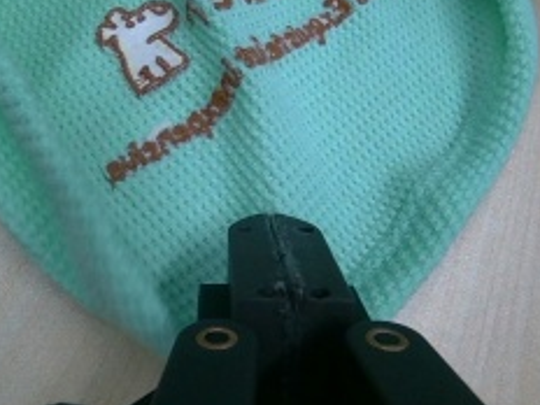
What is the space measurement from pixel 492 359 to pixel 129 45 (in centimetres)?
11.3

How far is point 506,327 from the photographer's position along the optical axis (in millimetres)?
123

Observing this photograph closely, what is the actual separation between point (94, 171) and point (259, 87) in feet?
0.16

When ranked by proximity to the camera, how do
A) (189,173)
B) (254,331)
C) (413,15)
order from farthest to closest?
(413,15)
(189,173)
(254,331)

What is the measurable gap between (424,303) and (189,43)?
3.31 inches

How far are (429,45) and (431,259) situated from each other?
2.40 inches

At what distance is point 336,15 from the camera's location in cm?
13.9

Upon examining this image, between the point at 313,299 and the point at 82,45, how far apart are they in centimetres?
8.5

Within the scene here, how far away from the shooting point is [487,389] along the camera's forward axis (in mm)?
117

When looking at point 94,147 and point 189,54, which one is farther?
point 189,54

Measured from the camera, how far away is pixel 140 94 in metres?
0.12

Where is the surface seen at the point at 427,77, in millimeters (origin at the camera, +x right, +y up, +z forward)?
(42, 33, 141)

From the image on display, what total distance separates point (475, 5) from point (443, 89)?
29 mm

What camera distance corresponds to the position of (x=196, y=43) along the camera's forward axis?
0.407 ft

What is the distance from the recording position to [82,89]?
0.12m

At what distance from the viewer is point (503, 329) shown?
0.403 feet

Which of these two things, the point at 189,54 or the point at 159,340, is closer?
the point at 159,340

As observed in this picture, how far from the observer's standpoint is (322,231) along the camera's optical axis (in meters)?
0.10

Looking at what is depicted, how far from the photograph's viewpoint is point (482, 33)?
0.15m

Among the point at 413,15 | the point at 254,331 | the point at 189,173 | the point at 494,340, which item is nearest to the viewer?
the point at 254,331

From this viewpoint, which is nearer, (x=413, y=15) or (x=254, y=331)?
(x=254, y=331)

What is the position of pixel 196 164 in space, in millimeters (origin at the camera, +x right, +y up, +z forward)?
(-14, 7, 98)

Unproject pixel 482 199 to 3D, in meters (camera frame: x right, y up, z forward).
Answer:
(0.053, 0.001, 0.132)
